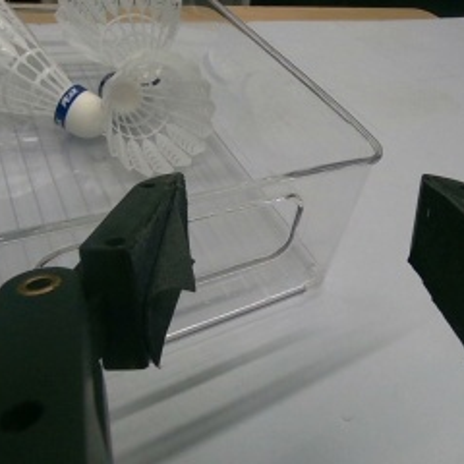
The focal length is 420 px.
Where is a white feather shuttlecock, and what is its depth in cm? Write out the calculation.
Position in the image: (159, 107)
Edge pixels: (107, 120), (211, 103)
Span in pixels = √((211 − 107)² + (120 − 103)²) = 105 px
Real span ≈ 6.2 cm
Depth = focal length × real span / span in pixels = 420 × 6.2 / 105 = 24.8 cm
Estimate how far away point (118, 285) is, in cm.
7.6
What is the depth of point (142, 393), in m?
0.150
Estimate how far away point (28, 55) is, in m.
0.216
